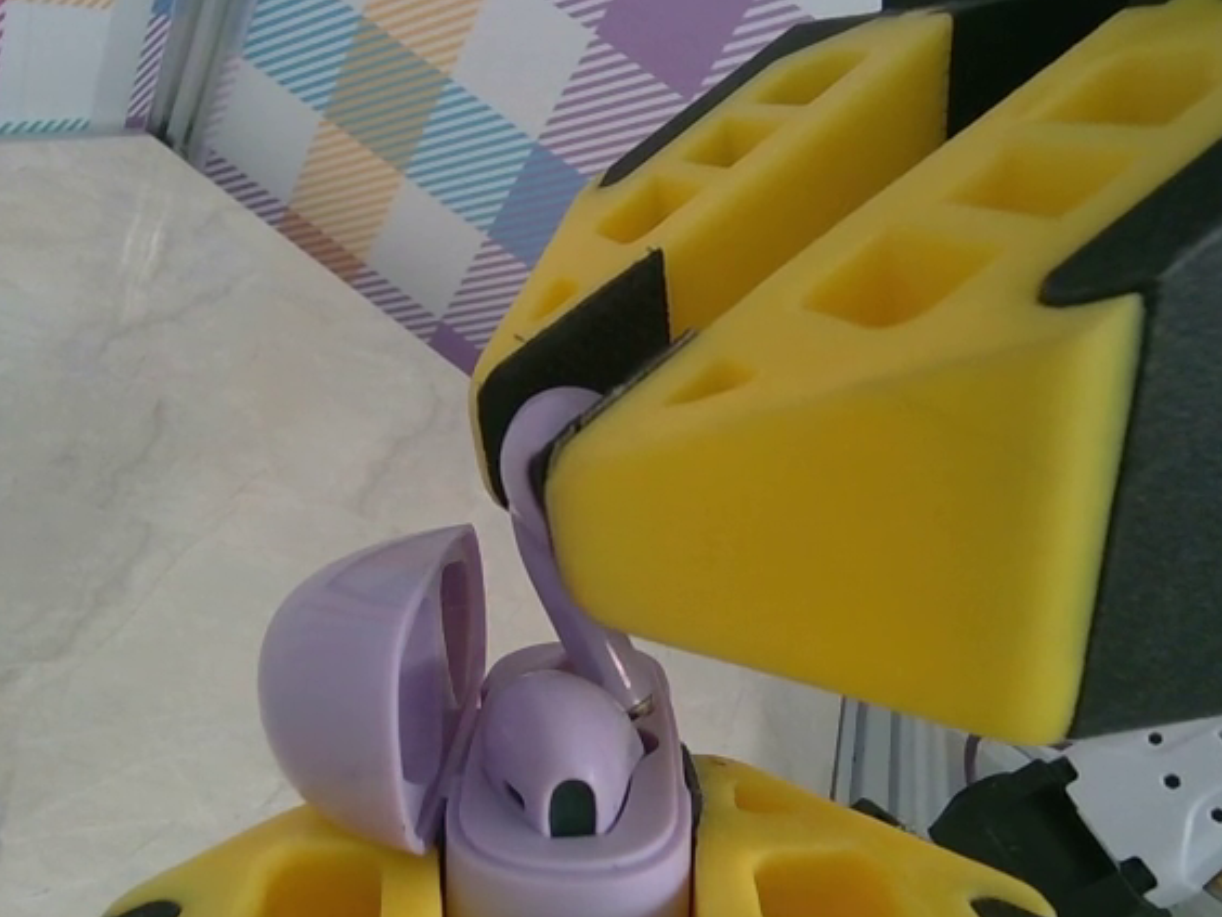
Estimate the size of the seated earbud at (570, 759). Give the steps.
Actual size ≈ 1.4 cm
Edges: (499, 688), (620, 809)
Size in pixels = √((620 − 499)² + (809 − 688)²) = 171 px
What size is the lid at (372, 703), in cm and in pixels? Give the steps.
Actual size ≈ 2.5 cm
Edges: (372, 549), (372, 837)
Size in pixels = 837 − 549 = 288 px
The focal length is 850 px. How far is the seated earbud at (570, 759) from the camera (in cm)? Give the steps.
Depth = focal length × actual size ÷ size in pixels = 850 × 1.4 ÷ 171 = 7.0 cm
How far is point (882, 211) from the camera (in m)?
0.064
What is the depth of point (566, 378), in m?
0.078
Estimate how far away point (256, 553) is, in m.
0.437
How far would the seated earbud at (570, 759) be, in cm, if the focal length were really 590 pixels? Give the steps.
Depth = focal length × actual size ÷ size in pixels = 590 × 1.4 ÷ 171 = 4.8 cm
